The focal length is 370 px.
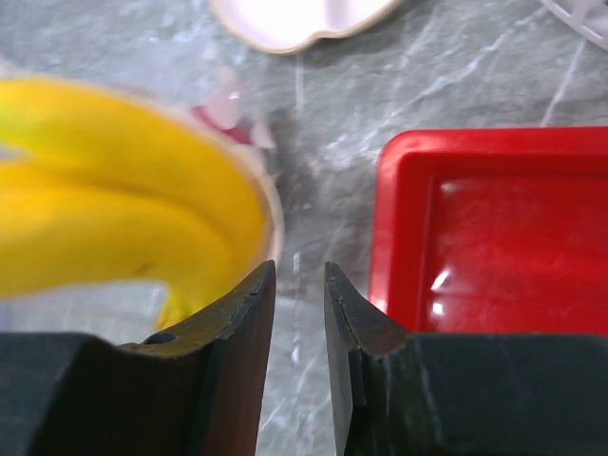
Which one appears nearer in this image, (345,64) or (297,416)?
(345,64)

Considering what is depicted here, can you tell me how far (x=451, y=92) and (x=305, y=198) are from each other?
141 mm

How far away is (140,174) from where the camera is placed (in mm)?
145

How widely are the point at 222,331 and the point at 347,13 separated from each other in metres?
0.267

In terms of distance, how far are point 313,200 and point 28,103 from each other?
22.5cm

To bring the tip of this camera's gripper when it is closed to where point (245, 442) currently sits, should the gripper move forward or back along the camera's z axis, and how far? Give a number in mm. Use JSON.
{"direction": "back", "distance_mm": 59}

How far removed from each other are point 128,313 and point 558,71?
0.476 metres

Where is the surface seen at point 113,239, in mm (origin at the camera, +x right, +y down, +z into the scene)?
(-71, 5, 133)

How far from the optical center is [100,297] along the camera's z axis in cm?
46.6

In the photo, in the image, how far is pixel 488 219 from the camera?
10.18 inches

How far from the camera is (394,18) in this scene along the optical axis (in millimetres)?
283

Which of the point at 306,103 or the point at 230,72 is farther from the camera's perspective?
the point at 230,72

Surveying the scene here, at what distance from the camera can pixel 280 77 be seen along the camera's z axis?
330 millimetres

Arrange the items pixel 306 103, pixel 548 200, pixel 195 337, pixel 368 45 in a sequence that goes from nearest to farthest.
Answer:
pixel 195 337, pixel 548 200, pixel 368 45, pixel 306 103

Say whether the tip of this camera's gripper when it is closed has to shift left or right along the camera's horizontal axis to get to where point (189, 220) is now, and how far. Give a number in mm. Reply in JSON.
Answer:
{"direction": "left", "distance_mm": 48}

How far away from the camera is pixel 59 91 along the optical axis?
12.6cm

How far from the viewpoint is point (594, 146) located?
170 mm

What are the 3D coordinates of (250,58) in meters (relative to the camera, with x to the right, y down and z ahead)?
(-0.056, -0.155, 0.343)

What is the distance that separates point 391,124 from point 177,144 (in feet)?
0.608

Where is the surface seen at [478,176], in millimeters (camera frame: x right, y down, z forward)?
(115, -34, 257)

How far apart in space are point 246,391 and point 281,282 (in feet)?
0.834

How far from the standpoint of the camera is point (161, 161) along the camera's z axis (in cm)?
14.9

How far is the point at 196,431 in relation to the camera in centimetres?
6.2

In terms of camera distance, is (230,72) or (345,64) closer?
(345,64)

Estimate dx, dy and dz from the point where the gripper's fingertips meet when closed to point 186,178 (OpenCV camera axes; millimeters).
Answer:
(-48, -39, 9)

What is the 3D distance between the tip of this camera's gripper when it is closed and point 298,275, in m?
0.188

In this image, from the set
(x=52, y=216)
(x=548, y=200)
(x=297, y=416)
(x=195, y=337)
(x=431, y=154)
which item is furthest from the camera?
(x=297, y=416)
